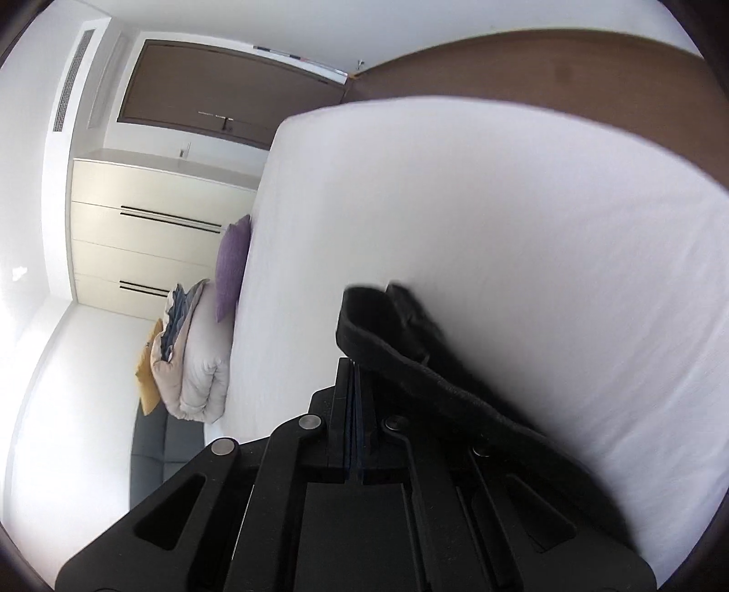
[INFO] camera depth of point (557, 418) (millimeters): 89
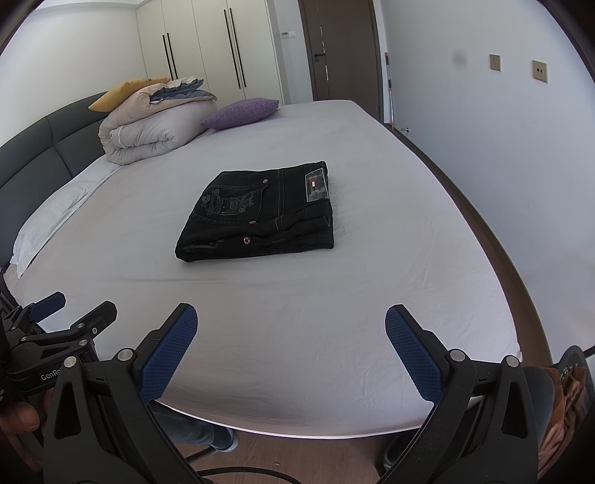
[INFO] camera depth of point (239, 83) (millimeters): 1905
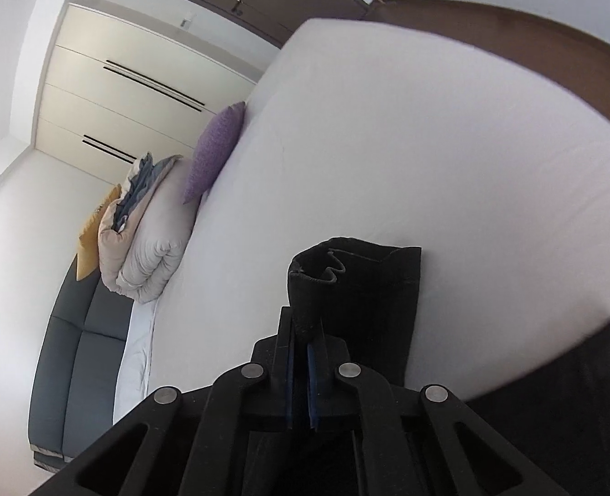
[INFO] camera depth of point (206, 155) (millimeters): 1151
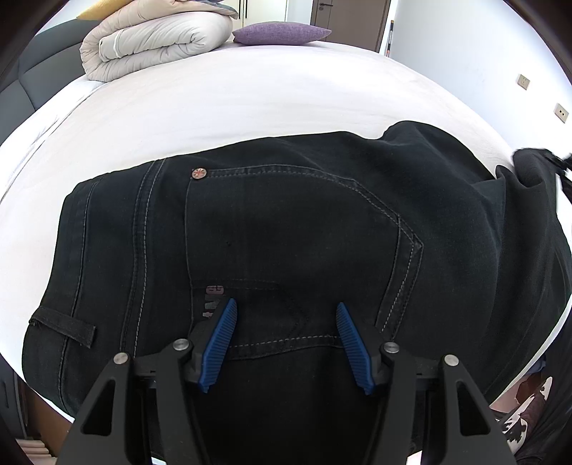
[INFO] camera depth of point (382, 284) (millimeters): 124
